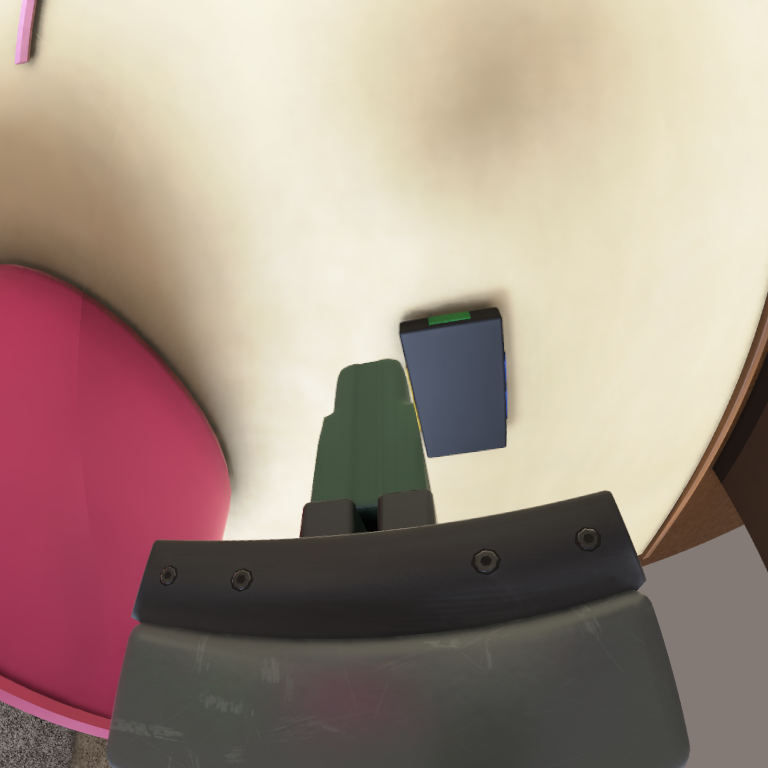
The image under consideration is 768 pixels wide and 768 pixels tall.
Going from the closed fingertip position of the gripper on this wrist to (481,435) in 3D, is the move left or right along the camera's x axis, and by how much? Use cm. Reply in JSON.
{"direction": "right", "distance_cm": 7.0}

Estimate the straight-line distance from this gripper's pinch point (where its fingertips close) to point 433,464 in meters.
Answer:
0.195

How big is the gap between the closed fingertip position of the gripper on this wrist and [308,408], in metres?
0.150

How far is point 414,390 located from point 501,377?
0.055m

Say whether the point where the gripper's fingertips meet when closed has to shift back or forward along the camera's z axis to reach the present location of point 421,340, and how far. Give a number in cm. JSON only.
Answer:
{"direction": "forward", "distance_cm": 9.0}

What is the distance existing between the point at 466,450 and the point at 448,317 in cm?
10.7

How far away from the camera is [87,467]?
0.152m

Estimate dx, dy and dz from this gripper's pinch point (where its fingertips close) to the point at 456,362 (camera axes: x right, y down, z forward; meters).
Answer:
(0.044, -0.020, 0.098)

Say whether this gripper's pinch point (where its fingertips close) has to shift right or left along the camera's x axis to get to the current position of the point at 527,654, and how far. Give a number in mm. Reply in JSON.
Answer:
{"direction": "right", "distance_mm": 21}

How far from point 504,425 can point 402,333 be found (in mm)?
101

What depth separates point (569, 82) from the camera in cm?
14.0

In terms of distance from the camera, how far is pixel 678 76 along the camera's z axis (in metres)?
0.125

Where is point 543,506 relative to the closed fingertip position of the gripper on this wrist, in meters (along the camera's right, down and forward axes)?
(0.029, 0.014, -0.069)

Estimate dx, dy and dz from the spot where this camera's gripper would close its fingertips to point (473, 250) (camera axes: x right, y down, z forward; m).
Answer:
(0.050, -0.081, 0.071)

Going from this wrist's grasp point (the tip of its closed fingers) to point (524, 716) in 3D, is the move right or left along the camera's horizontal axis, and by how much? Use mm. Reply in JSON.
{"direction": "right", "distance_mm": 20}

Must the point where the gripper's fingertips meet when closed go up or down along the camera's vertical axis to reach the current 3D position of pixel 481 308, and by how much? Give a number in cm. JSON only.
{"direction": "up", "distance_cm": 5.2}

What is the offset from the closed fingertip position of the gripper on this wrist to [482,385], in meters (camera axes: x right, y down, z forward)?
(0.063, -0.006, 0.108)

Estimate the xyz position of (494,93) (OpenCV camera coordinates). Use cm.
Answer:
(5.4, -14.2, 14.8)

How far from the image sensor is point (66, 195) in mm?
163

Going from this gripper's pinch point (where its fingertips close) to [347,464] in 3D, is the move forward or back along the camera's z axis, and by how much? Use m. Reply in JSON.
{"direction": "back", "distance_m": 0.044}
